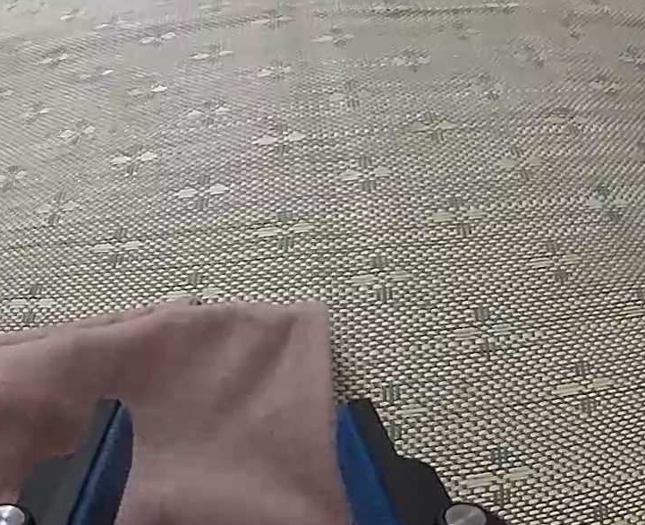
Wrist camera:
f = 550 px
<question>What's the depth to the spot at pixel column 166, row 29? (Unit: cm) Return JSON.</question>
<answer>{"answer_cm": 27.8}</answer>
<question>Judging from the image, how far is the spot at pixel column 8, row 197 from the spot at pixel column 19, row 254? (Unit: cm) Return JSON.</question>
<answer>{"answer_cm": 3.8}</answer>
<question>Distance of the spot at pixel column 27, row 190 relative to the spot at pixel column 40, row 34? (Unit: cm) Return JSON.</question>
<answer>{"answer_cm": 14.4}</answer>
